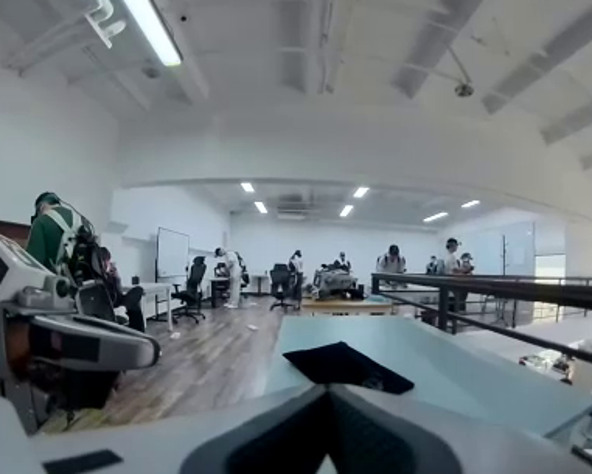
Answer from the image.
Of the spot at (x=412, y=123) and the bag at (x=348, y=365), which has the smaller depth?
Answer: the bag at (x=348, y=365)
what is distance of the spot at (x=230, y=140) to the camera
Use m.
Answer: 3.049 m
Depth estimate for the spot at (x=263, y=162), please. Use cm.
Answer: 298.7 cm
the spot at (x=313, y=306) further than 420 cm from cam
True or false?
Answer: false
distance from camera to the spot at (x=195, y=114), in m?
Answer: 3.131 m
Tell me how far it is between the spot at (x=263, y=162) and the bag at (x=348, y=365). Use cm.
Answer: 277.1 cm
